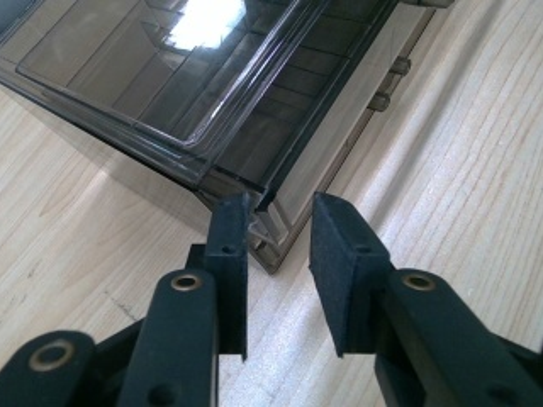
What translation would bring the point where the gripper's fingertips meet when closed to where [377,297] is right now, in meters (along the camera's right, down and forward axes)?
(0.021, 0.012, -0.036)

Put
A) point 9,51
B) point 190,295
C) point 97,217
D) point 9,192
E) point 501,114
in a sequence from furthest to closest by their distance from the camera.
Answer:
point 9,192
point 97,217
point 501,114
point 9,51
point 190,295

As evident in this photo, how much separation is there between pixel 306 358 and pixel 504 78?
0.18 metres

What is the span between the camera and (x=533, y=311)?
16.4 centimetres

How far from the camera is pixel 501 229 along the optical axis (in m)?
0.18

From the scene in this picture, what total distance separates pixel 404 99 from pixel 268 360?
16.1 cm

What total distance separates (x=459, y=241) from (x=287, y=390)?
0.348 feet

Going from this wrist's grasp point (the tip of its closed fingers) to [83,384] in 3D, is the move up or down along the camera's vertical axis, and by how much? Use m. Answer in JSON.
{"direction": "down", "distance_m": 0.019}

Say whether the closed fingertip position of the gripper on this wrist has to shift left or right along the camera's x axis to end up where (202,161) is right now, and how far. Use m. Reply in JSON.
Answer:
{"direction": "left", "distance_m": 0.019}

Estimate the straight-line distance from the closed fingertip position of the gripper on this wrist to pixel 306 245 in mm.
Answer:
83

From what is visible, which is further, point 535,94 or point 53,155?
point 53,155

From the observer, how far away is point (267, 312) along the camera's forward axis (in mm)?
183

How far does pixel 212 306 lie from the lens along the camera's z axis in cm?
6.4

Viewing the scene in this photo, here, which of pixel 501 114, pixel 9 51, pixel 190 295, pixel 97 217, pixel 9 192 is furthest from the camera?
pixel 9 192

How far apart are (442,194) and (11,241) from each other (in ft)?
0.86

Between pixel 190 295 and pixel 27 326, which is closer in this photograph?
pixel 190 295

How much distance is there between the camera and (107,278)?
206mm

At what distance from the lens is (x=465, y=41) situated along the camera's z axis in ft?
0.74

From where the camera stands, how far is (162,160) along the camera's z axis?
4.03 inches

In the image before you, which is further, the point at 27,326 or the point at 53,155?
the point at 53,155

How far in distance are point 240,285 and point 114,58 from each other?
17.8 centimetres

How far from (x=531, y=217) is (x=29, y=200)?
0.29m

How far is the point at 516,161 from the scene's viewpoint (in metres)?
0.19

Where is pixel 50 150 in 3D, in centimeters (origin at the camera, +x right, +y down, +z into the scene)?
(-16.3, -3.9, 25.7)

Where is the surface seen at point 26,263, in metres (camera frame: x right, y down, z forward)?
(-0.156, 0.038, 0.221)

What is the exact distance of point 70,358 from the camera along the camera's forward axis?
0.05m

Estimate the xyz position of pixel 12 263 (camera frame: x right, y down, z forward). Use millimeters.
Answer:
(-167, 39, 223)
